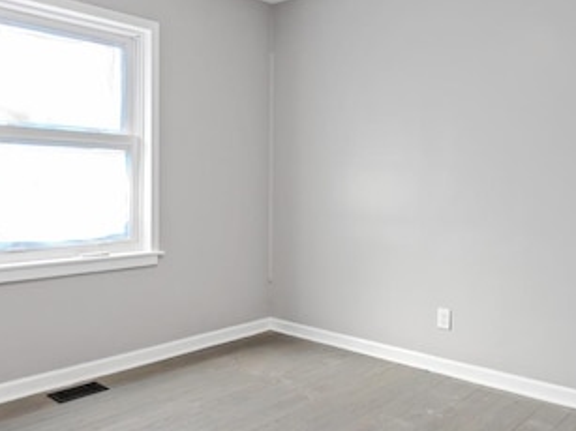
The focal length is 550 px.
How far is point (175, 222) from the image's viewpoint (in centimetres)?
364

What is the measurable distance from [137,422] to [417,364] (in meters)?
1.89

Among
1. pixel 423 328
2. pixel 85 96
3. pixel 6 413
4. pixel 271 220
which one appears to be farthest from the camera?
pixel 271 220

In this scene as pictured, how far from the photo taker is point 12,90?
274 centimetres

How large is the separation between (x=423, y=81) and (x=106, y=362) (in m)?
2.63

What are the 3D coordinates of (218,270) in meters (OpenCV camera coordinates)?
(-0.52, 0.40, 3.99)

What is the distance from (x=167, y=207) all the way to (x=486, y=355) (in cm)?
209

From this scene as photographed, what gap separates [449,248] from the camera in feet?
11.9

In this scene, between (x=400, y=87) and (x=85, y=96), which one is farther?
(x=400, y=87)

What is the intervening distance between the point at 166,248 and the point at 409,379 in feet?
5.47

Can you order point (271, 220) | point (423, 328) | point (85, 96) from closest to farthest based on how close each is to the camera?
point (85, 96) → point (423, 328) → point (271, 220)

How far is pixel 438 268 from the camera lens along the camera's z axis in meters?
3.69

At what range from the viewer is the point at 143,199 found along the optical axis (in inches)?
137

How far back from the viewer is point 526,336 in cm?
340

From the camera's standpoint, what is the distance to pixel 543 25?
3.26 m

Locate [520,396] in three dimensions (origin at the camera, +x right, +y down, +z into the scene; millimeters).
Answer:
(1206, 969, 3363)

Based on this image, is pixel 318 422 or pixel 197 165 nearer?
pixel 318 422

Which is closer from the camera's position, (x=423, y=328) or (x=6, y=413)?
(x=6, y=413)

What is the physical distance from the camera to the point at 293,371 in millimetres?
3470

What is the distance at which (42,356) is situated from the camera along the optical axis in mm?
2839

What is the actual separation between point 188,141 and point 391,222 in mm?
1451

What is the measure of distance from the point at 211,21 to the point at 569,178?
7.80 feet

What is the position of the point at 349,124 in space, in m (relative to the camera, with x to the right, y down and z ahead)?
(0.40, -0.65, 3.99)
